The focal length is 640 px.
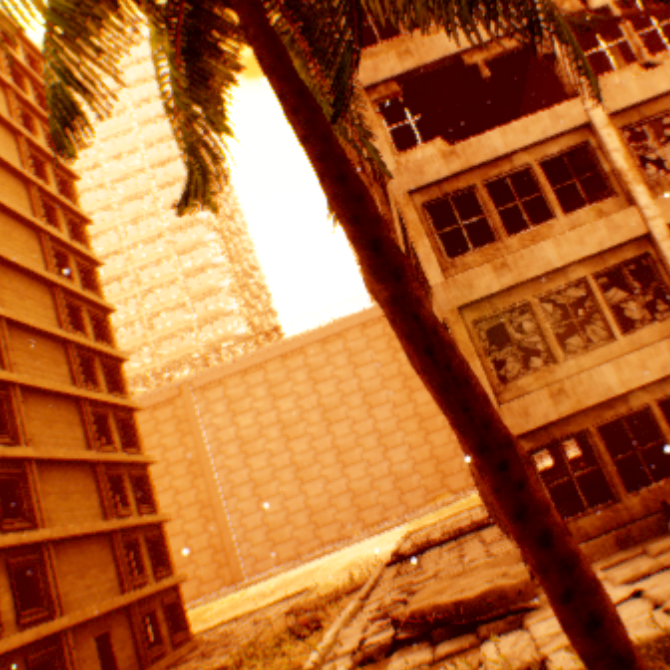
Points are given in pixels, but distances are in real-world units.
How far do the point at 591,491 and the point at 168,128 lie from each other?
238 feet

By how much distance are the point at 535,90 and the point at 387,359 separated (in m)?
37.2

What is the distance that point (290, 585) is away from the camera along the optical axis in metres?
41.3

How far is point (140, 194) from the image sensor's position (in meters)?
78.4

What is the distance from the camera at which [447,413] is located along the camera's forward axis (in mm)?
2968

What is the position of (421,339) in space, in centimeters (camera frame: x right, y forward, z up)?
(42, 298, -2)

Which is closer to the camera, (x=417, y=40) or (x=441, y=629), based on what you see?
(x=441, y=629)

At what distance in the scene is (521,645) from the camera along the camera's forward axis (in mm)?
8953

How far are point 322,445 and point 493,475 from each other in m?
56.8

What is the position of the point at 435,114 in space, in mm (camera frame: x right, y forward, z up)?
(3000, 18006, 6447)

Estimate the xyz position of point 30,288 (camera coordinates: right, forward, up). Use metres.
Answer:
(-13.73, 31.04, 2.28)

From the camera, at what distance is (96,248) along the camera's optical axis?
78.0 meters

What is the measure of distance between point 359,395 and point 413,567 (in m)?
35.9

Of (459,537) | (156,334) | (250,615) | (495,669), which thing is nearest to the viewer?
(495,669)

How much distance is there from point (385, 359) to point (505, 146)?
45.6 meters

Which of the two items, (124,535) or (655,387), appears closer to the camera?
(655,387)

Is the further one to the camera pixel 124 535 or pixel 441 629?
pixel 124 535

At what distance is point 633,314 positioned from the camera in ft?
67.0

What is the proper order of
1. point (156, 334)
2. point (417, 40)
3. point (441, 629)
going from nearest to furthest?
point (441, 629) < point (417, 40) < point (156, 334)

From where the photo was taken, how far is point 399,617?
12174mm

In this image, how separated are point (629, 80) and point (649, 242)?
405 centimetres

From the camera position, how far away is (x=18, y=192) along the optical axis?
33.3m

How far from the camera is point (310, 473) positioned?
58633 mm
